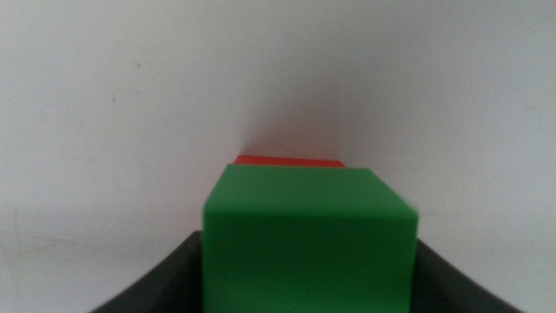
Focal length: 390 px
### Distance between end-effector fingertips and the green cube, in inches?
1.2 inches

